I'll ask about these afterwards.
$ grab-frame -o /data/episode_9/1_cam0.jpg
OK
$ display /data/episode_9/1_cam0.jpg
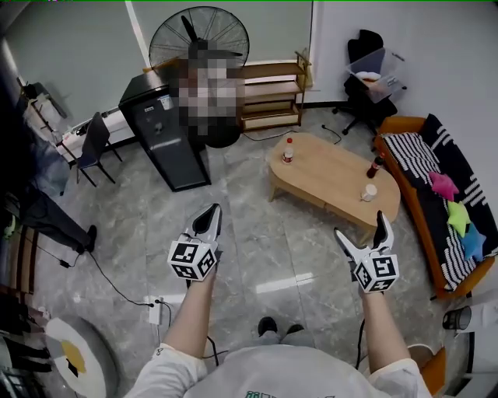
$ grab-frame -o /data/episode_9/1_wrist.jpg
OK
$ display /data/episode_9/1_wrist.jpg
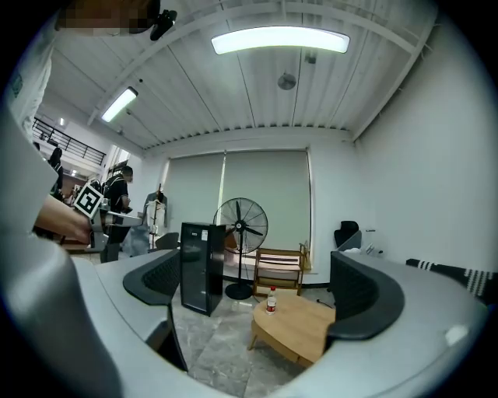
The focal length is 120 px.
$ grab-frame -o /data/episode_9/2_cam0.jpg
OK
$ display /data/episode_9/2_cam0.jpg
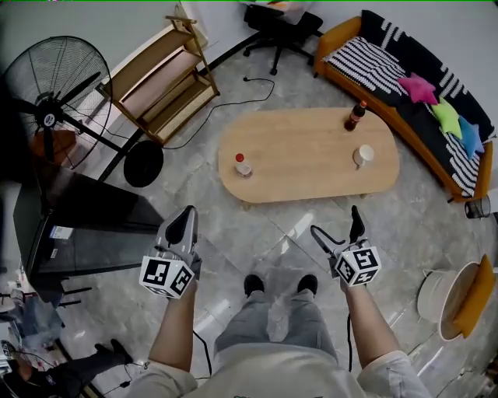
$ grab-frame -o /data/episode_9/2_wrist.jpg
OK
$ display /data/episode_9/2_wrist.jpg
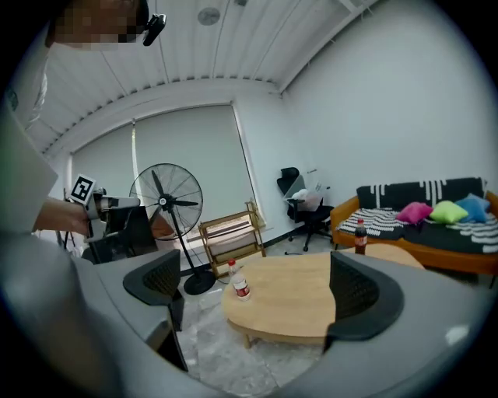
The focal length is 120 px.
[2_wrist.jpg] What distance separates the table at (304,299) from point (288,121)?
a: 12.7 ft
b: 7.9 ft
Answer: b
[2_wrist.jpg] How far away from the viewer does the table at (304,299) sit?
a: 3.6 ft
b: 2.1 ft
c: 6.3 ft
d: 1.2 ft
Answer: d
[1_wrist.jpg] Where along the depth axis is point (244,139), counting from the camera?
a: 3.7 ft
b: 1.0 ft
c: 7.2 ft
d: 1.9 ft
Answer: c
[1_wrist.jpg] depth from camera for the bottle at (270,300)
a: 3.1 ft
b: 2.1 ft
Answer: b
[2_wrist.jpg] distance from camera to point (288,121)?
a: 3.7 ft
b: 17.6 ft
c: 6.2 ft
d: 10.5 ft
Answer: c
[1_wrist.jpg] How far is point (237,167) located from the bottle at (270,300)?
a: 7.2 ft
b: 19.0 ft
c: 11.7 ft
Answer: a
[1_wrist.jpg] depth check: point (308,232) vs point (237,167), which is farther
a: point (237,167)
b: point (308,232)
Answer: a
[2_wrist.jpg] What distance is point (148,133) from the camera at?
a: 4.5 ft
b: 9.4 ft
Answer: a
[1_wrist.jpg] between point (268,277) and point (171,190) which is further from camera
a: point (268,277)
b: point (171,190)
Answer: b
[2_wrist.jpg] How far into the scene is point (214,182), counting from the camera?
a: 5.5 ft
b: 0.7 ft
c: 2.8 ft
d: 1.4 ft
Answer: a
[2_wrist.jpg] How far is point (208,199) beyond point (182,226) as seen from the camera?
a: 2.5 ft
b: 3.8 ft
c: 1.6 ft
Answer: c
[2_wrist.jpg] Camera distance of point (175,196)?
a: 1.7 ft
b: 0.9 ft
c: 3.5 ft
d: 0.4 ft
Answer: c
